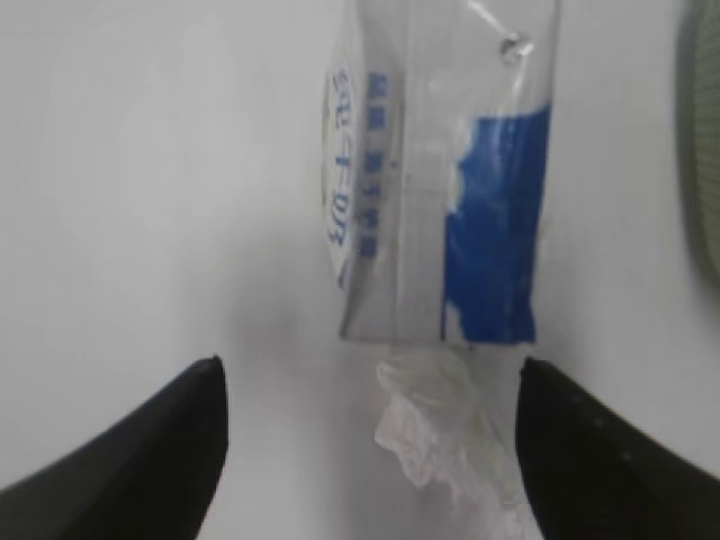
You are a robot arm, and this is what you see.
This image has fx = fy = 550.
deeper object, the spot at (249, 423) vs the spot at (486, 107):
spot at (249, 423)
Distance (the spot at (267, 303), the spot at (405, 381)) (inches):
2
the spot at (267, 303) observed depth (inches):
8
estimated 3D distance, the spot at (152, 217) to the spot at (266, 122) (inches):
2
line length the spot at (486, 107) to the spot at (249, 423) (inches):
7
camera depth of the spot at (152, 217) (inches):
8
